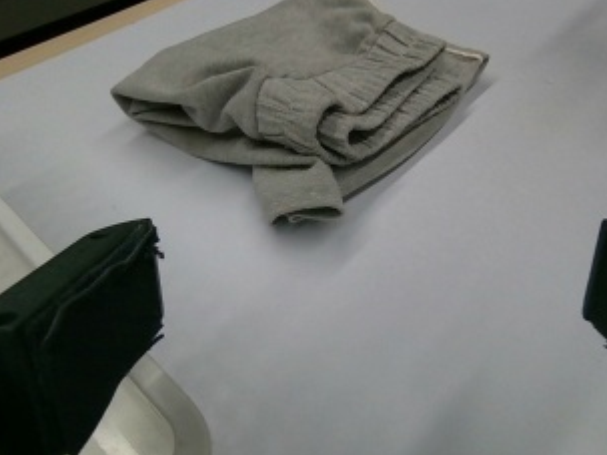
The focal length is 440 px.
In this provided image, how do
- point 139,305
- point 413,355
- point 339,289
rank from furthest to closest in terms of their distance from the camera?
point 339,289
point 413,355
point 139,305

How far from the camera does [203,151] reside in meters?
0.284

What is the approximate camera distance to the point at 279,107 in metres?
0.227

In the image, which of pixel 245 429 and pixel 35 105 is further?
pixel 35 105

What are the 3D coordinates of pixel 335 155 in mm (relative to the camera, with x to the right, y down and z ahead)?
(18, -39, 233)

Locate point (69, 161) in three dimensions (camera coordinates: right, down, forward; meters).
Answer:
(-0.156, -0.044, 0.304)

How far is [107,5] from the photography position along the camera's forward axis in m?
1.633

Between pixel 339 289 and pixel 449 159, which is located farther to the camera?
pixel 449 159

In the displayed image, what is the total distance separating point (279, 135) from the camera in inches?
9.08

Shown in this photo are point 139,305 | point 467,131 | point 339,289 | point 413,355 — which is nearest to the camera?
point 139,305

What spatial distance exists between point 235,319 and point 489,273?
12.3 cm

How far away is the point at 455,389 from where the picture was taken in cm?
17.0

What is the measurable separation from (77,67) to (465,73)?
33.0 cm

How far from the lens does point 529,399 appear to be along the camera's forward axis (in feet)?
0.538

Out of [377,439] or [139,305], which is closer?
[139,305]

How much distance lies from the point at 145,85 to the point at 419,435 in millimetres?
249

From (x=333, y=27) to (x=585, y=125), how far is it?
0.195 m

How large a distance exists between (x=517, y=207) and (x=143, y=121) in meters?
0.248

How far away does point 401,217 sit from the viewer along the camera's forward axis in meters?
0.235

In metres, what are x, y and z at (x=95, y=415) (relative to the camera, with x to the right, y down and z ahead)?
(-0.033, 0.030, 0.072)

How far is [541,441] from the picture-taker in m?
0.154

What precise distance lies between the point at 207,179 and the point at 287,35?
0.509ft

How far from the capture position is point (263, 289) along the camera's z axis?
21.4 cm
